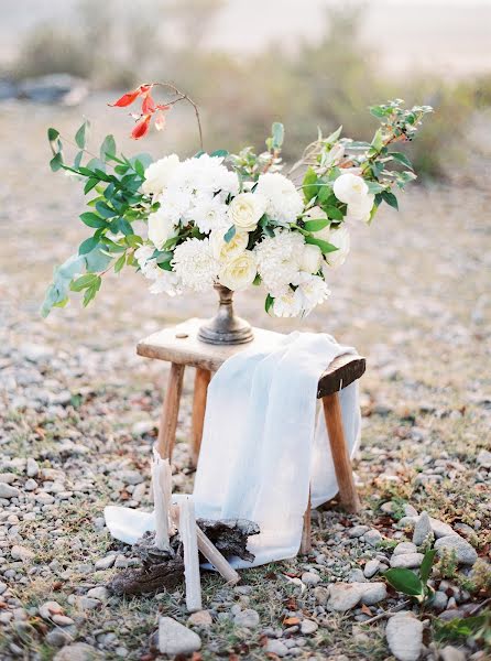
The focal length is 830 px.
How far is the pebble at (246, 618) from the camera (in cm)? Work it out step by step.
Edge pixels: (233, 619), (259, 618)
Actual size ≈ 7.8 cm
Size in pixels = √((259 - 233)² + (619 - 618)²) = 26 px
Depth = focal length × actual size / size in pixels = 830 × 7.8 / 26 = 249.0 cm
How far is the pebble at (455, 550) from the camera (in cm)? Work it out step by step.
Edge pixels: (435, 541), (477, 558)
Actual size ≈ 14.7 cm
Size in pixels = √((477 - 435)² + (558 - 541)²) = 45 px
Depth = focal length × actual size / size in pixels = 830 × 14.7 / 45 = 271.1 cm
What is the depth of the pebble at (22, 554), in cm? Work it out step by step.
Edge pixels: (10, 551), (34, 555)
Actual size ≈ 8.1 cm
Size in pixels = √((34 - 10)² + (555 - 551)²) = 24 px
Depth = focal length × actual size / size in pixels = 830 × 8.1 / 24 = 280.1 cm
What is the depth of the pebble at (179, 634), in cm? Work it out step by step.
Edge pixels: (157, 639), (200, 639)
Actual size ≈ 12.2 cm
Size in pixels = 200 - 157 = 43 px
Depth = focal length × actual size / size in pixels = 830 × 12.2 / 43 = 235.5 cm
